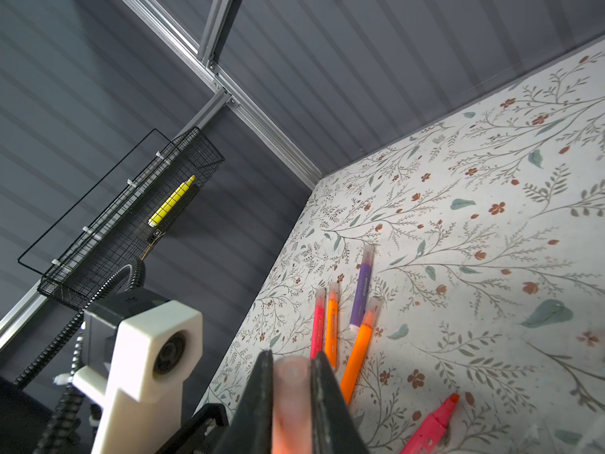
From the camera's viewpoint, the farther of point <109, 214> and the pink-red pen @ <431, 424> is point <109, 214>.
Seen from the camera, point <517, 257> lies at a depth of 25.2 cm.
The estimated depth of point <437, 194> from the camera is 38.2 cm.
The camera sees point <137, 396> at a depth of 10.3 cm.
